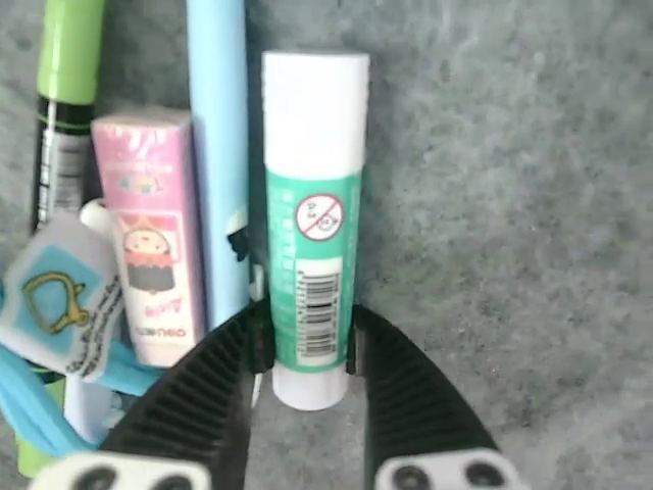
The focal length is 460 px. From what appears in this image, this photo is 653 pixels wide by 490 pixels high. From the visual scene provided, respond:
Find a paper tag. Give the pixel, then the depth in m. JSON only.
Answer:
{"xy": [62, 296], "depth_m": 0.095}

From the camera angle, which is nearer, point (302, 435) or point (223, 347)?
point (223, 347)

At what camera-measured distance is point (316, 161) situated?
0.08 m

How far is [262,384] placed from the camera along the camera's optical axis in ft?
0.43

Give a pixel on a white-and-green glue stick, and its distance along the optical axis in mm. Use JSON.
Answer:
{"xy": [312, 204], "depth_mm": 88}

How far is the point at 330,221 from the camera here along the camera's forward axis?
0.09m

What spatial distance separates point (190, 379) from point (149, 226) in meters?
0.03

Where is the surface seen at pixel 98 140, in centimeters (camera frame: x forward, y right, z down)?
(8.5, -4.4, -1.9)

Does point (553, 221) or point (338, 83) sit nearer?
point (338, 83)

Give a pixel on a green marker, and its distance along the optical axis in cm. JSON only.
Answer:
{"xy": [66, 82], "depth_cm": 8.8}

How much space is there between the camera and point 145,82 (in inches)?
3.84

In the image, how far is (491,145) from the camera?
0.10 metres

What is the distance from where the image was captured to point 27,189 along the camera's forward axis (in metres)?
0.11

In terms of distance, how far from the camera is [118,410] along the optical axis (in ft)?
0.44

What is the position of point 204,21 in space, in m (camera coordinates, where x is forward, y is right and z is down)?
(0.085, -0.024, -0.041)

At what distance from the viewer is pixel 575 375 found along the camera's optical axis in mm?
129

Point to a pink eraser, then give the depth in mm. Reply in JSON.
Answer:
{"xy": [153, 234], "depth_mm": 94}

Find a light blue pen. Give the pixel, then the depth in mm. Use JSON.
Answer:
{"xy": [217, 153], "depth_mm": 92}

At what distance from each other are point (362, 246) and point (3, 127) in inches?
3.34

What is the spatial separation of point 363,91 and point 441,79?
2.2 cm

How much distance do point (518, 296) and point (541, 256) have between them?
12 mm

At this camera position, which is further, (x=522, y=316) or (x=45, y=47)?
(x=522, y=316)
